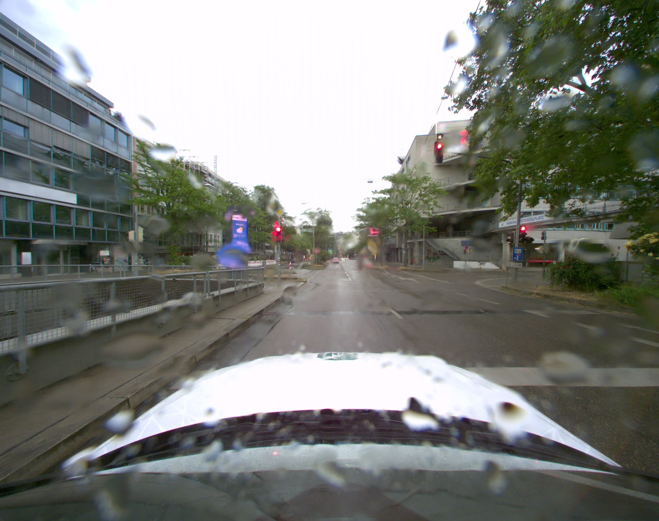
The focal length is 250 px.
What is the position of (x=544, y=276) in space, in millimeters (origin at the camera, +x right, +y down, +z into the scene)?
(9301, 756, 10896)

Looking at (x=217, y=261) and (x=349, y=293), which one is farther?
(x=217, y=261)

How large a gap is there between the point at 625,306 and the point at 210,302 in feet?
37.2

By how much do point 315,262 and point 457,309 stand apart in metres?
42.1

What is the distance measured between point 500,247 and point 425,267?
10.8 meters

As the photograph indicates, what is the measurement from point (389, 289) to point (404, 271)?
19499 millimetres

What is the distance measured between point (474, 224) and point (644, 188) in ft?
103

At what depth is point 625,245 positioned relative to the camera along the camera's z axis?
733 centimetres

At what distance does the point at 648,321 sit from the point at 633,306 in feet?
3.95

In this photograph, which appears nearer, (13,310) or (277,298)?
(13,310)

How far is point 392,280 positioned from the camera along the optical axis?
18.6 m

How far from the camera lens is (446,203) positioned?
4157 cm

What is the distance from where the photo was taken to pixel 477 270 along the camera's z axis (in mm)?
31174

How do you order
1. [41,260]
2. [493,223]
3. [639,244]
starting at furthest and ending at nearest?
[493,223] > [41,260] > [639,244]

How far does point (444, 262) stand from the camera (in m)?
41.5

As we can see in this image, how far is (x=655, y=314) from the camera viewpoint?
6286 mm

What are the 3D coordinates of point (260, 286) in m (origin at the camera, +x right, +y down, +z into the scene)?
(-3.00, 1.08, 10.03)

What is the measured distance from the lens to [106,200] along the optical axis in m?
25.3

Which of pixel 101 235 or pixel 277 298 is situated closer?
pixel 277 298

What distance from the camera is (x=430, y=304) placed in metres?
8.30

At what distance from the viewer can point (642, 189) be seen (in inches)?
513

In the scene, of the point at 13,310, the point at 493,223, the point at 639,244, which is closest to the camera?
the point at 13,310

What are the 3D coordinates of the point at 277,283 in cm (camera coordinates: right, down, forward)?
(-360, 151, 1569)
